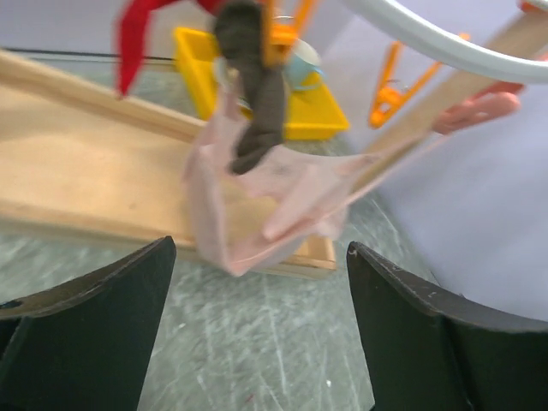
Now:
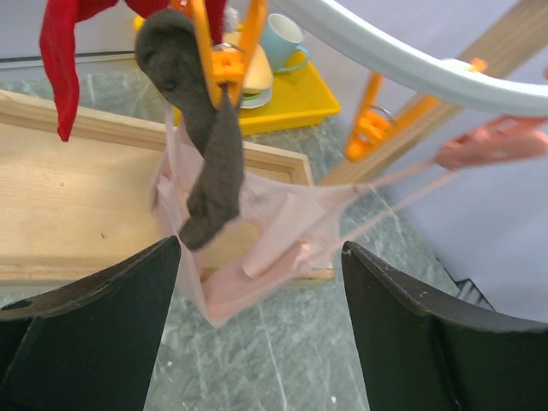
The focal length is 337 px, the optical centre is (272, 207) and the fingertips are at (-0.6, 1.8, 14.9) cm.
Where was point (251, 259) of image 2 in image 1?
[270, 223]
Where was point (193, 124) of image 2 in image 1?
[247, 84]
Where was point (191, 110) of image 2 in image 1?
[246, 72]
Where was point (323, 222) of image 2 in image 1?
[335, 194]
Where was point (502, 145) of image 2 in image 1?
[483, 107]
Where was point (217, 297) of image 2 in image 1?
[238, 256]
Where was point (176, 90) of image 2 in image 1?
[238, 57]
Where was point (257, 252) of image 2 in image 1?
[276, 216]
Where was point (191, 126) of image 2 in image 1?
[245, 85]
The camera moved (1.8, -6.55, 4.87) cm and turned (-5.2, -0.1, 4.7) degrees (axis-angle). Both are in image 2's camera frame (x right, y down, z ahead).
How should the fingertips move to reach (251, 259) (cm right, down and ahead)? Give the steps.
In image 1: (270, 223)
Lens distortion: small
Without the rotation = (270, 223) rotated by (5.2, 0.1, -4.7) degrees = (271, 193)
Parallax in y = 193 − 259 = -66 px
Pixels from centre = 193 − 207 = -14 px
Depth = (focal length × move down − pixels from centre × move ahead) / parallax = (337 × (-6.55) − (-14) × 4.87) / (-66) = (-2207.35 − (-68.18)) / (-66) = -2139.17 / (-66) = 32.4 cm
Right of the camera = (x − centre x) × depth / focal length = (251 − 272) × 32.4 / 337 = -2.0 cm
Down from the camera = (y − centre y) × depth / focal length = (259 − 207) × 32.4 / 337 = 5.0 cm
Offset = (right, down, depth) − fingertips = (-2.0, 5.0, 32.4) − (-0.6, 1.8, 14.9) = (-1.4, 3.2, 17.5) cm
Between the fingers? no
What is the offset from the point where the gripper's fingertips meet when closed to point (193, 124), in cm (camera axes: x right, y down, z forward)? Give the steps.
In image 1: (247, 84)
Lens distortion: small
Without the rotation = (247, 84) rotated by (5.2, 0.1, -4.7) degrees = (235, 51)
Parallax in y = 51 − 124 = -73 px
Pixels from centre = 51 − 207 = -156 px
Depth = (focal length × move down − pixels from centre × move ahead) / parallax = (337 × (-6.55) − (-156) × 4.87) / (-73) = (-2207.35 − (-759.72)) / (-73) = -1447.63 / (-73) = 19.8 cm
Right of the camera = (x − centre x) × depth / focal length = (193 − 272) × 19.8 / 337 = -4.6 cm
Down from the camera = (y − centre y) × depth / focal length = (124 − 207) × 19.8 / 337 = -4.9 cm
Offset = (right, down, depth) − fingertips = (-4.6, -4.9, 19.8) − (-0.6, 1.8, 14.9) = (-4.0, -6.7, 4.9) cm
Between the fingers? no
